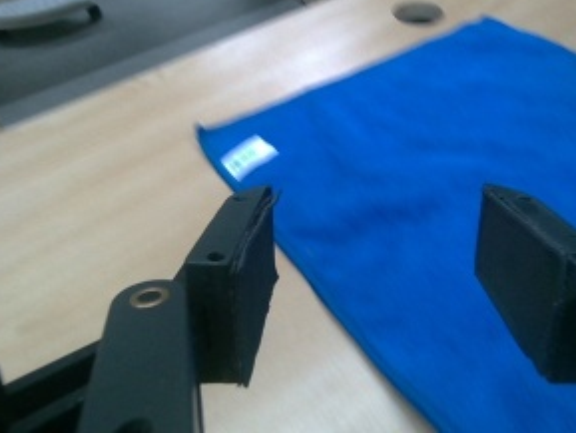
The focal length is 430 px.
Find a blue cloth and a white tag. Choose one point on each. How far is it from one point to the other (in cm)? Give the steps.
Blue cloth: at (493, 108), depth ≈ 31.8 cm
White tag: at (252, 152), depth ≈ 29.9 cm
Difference in the image plane ≈ 17.7 cm
Depth difference = 31.8 − 29.9 = 1.9 cm
Total distance = √(difference in the image plane² + depth difference²) = √(17.7² + 1.9²) = 17.8 cm
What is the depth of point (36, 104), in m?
1.321
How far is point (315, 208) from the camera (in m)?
0.263
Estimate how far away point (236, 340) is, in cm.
7.2
